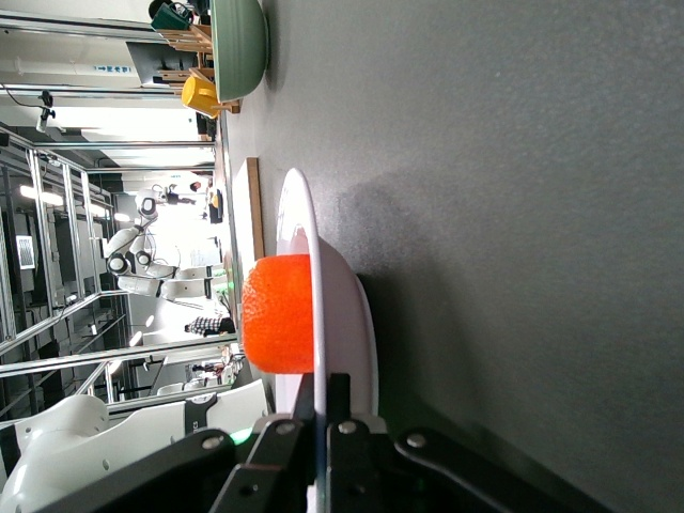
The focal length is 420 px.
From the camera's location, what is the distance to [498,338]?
0.384 feet

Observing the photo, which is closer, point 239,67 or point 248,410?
point 239,67

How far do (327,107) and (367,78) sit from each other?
0.225 ft

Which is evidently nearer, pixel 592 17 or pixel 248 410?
pixel 592 17

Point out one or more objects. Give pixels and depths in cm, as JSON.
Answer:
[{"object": "plate", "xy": [320, 321], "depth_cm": 14.6}, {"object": "orange", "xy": [275, 316], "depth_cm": 18.0}]

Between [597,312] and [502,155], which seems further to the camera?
[502,155]

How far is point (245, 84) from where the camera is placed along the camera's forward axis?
1.506ft

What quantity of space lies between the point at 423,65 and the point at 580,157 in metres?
0.076

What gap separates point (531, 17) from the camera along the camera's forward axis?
0.314ft

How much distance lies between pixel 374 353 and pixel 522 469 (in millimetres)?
74

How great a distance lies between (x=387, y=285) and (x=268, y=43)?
14.59 inches

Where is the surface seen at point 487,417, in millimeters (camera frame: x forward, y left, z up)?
(125, -43, -49)

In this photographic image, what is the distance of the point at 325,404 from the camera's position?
5.28 inches

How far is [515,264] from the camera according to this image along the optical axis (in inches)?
4.26

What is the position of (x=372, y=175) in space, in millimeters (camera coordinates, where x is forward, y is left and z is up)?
(194, -13, 39)

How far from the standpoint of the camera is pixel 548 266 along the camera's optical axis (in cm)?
9.8

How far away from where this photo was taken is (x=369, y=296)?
0.211m

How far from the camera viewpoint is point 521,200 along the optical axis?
0.104 metres
